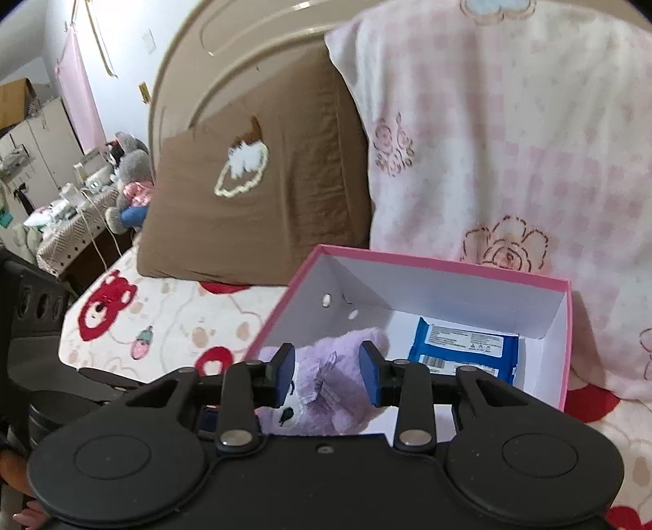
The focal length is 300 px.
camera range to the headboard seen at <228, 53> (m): 0.432
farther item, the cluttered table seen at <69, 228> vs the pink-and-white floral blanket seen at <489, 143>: cluttered table
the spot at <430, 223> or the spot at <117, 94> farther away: spot at <117, 94>
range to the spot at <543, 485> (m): 0.035
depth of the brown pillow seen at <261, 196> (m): 0.428
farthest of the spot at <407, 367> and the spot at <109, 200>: spot at <109, 200>
